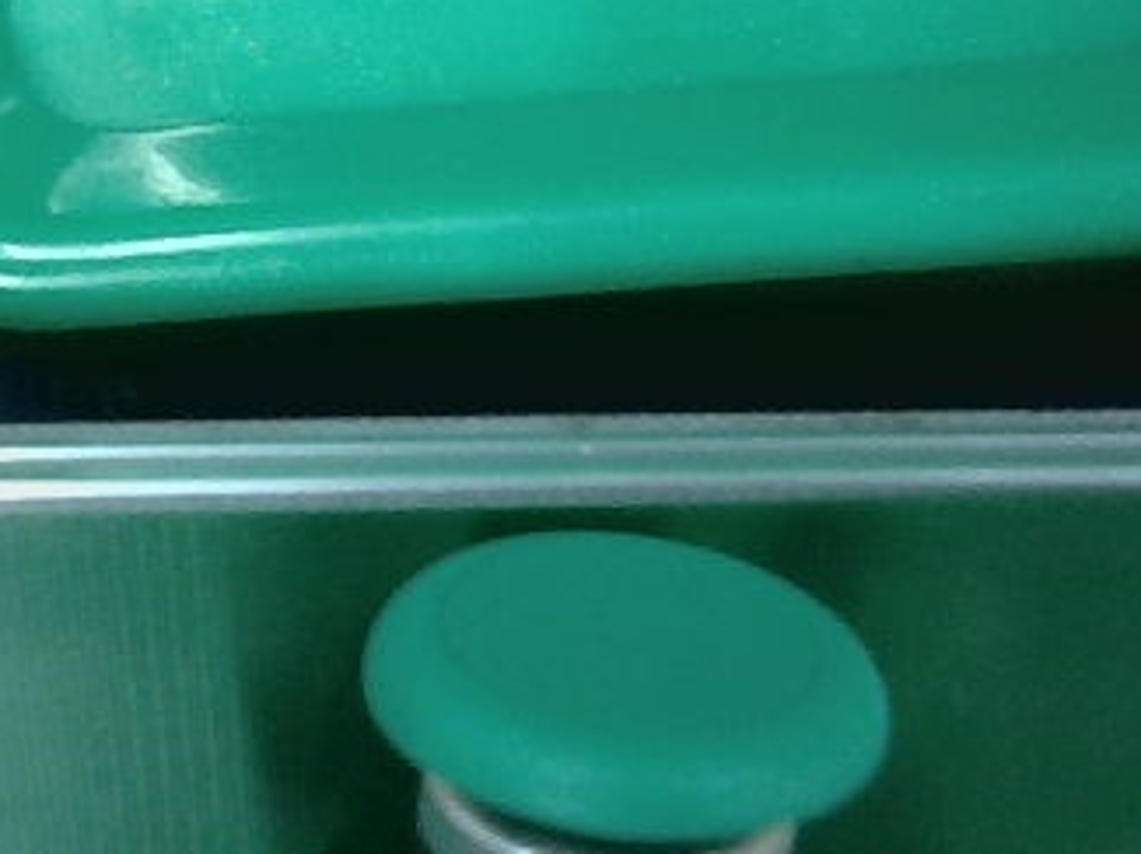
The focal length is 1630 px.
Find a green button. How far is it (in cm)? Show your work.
Location: (621, 687)
Opposite edges: (369, 656), (887, 721)
Size in pixels = sqrt((887 - 369)**2 + (721 - 656)**2) = 522 px
Real size ~ 4.0 cm
Depth = focal length * real size / size in pixels = 1630 * 4.0 / 522 = 12.5 cm
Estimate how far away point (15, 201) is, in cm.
18.7
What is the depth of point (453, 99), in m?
0.200
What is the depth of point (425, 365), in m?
0.208
